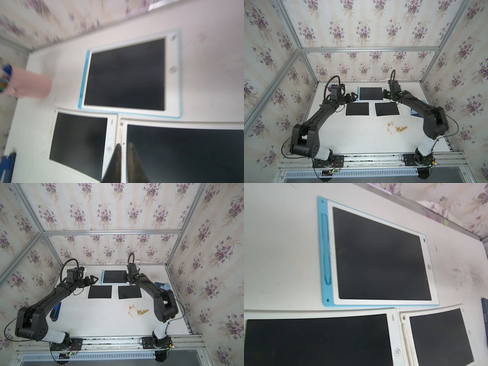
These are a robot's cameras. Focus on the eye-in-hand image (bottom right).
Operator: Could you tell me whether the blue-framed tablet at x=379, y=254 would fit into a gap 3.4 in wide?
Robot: no
